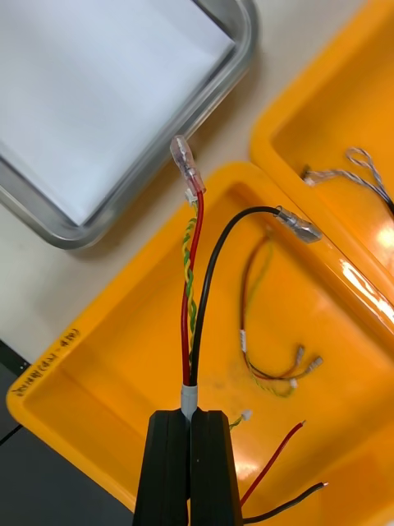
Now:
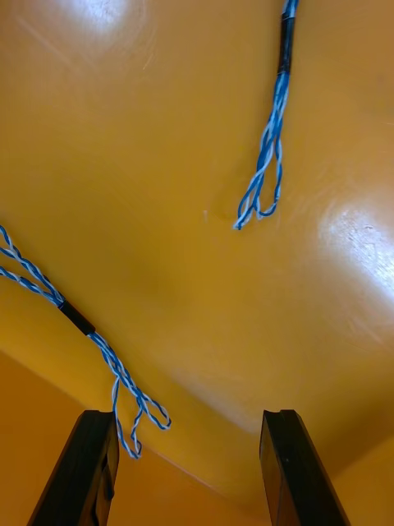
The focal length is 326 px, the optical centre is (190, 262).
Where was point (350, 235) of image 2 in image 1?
out of view
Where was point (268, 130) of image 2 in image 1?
out of view
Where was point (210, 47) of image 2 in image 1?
out of view
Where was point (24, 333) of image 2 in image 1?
[354, 222]
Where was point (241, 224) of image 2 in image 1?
out of view
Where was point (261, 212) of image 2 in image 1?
out of view
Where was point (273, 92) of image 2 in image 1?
out of view
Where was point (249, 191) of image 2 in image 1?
out of view
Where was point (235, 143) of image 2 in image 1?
out of view
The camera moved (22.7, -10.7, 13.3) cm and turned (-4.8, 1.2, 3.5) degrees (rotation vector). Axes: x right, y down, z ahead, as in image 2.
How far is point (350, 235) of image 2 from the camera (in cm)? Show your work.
Same point in image 1: out of view, so can't triangulate
Depth ≈ 14.5 cm
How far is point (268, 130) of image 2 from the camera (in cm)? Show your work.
Same point in image 1: out of view, so can't triangulate
Depth ≈ 13.1 cm
